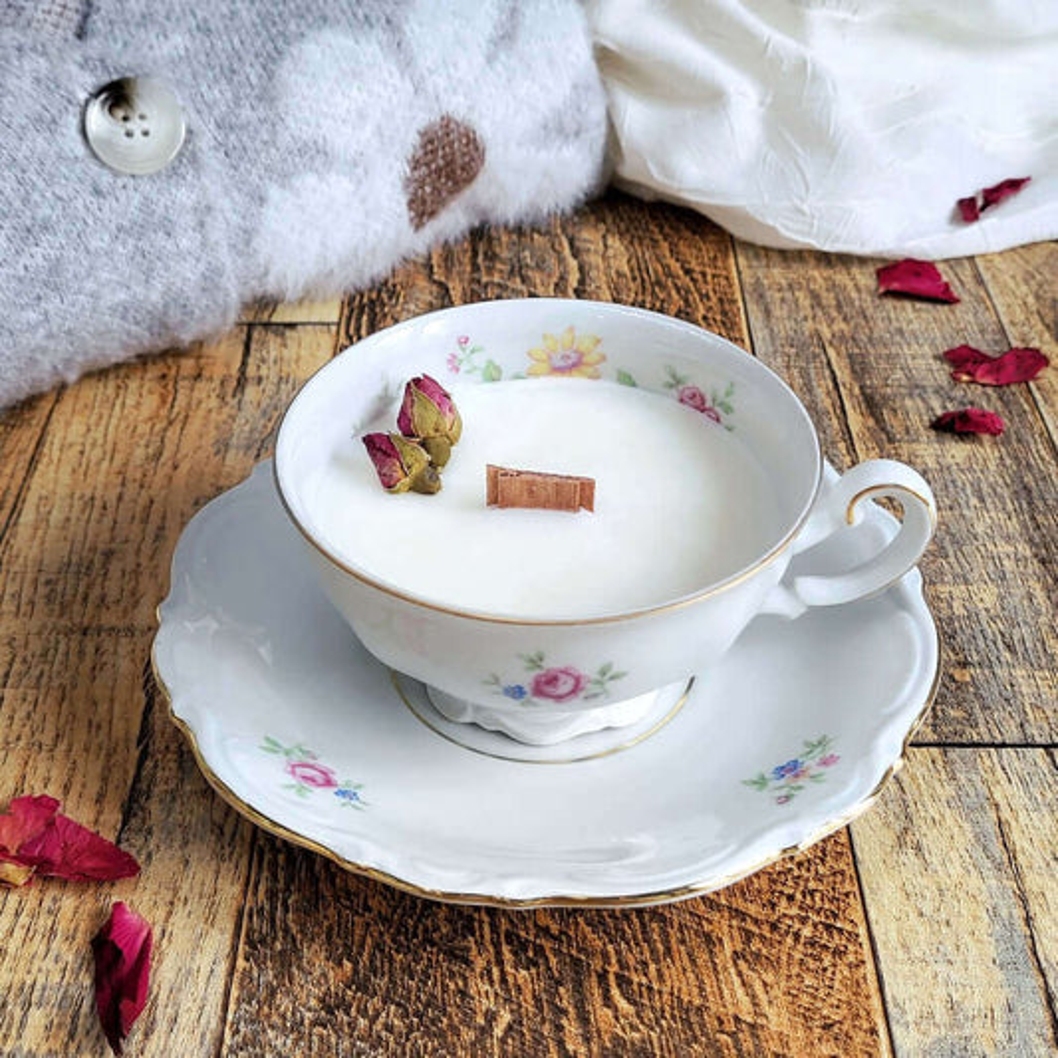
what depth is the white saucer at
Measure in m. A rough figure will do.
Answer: 0.39
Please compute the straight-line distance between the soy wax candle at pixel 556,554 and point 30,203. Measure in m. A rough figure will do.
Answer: 0.18
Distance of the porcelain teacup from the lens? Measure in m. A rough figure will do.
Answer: 0.38
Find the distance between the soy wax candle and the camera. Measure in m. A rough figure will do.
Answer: 0.40
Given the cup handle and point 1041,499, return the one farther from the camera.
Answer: point 1041,499
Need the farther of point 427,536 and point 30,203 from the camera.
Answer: point 30,203
